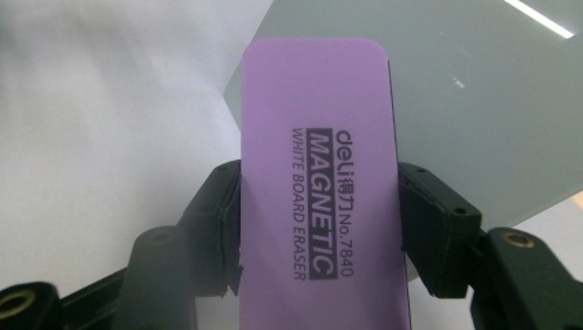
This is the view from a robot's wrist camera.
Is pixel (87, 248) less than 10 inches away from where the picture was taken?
Yes
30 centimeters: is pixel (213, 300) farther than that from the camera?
No
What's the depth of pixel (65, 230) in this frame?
About 18.5 centimeters
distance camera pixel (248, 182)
About 8.8 centimeters
